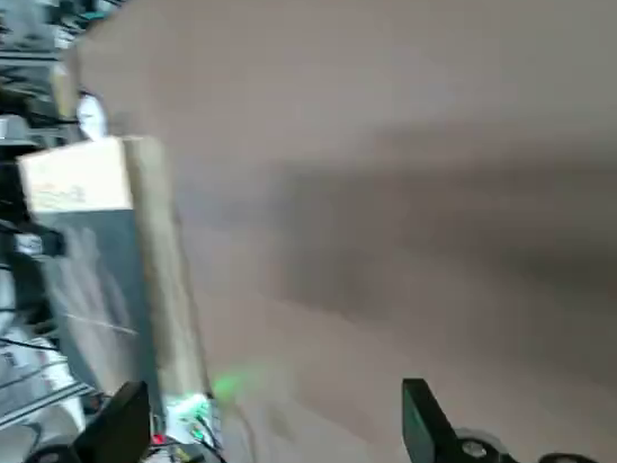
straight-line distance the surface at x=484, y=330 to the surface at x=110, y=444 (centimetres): 49.7
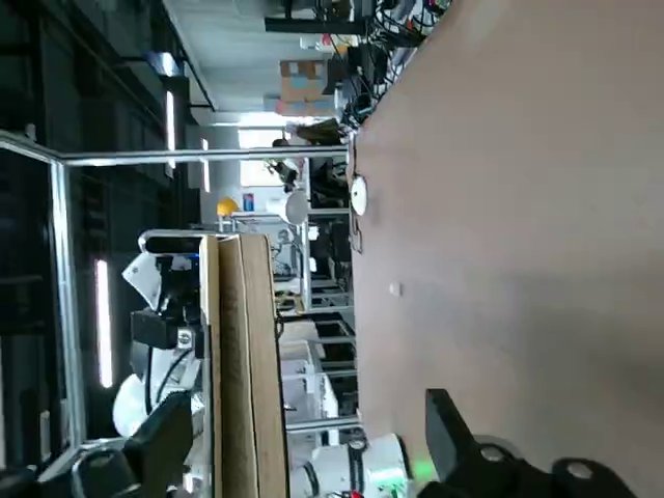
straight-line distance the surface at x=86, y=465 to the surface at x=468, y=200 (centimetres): 62.7
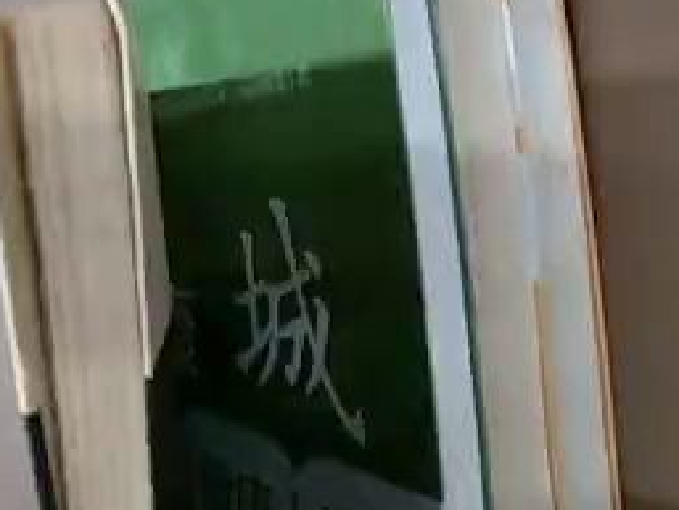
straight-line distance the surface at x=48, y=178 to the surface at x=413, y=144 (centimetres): 7.5
